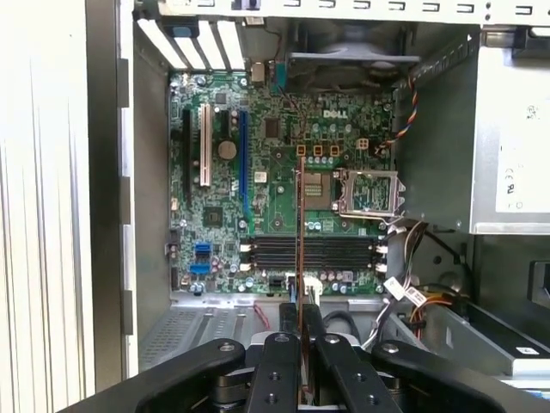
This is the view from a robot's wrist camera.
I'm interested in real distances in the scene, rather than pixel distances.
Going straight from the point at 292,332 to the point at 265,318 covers 10.3 inches.
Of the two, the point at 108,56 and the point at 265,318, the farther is the point at 265,318.
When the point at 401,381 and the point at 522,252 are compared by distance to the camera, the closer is the point at 401,381.
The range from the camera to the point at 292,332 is 5.2 inches.
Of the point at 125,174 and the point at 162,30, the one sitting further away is the point at 162,30.
